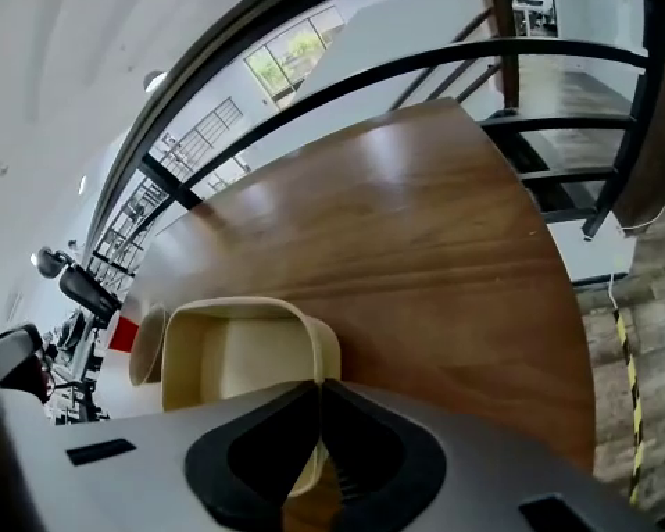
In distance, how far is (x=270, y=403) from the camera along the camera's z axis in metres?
0.07

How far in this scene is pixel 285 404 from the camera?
0.08 m

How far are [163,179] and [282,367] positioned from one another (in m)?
0.77

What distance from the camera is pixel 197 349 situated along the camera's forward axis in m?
0.16

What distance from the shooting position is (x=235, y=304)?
138 mm

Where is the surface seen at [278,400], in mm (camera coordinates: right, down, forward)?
(-23, 58, 79)

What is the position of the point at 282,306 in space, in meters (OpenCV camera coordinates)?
(-0.031, 0.025, 0.125)

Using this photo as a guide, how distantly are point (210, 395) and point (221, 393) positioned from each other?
0.055ft

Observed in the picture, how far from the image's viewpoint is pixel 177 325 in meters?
0.15

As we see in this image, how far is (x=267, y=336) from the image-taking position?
150mm

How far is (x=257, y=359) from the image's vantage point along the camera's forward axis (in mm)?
148

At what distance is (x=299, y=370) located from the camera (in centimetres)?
13.5

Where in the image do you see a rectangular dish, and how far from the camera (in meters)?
[243,350], 0.155 meters
